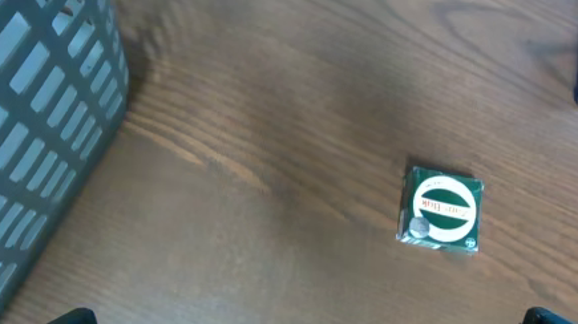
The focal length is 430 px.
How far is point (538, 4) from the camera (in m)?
0.473
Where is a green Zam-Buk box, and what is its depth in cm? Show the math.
Location: (441, 195)
Opposite edges: (402, 205), (478, 215)
Apparent size = √((478 - 402)² + (215 - 205)²) = 77 px
Physical size ≈ 6.5 cm
Distance = focal length · physical size / apparent size = 430 · 6.5 / 77 = 36.3 cm
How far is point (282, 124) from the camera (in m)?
0.398
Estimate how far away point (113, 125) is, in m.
0.352
